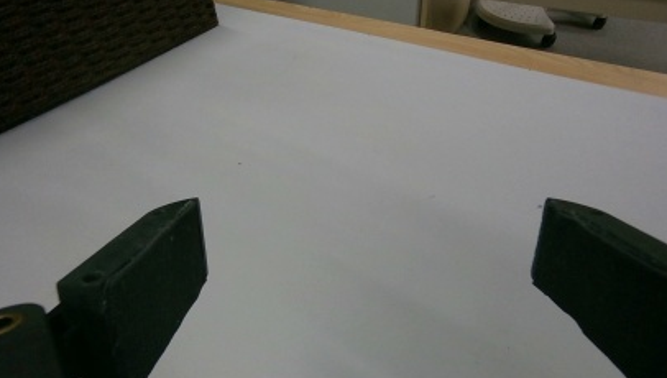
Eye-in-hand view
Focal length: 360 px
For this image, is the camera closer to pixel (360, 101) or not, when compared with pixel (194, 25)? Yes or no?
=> Yes
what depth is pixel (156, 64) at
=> About 44.9cm
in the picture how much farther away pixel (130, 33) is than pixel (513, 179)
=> About 15.8cm
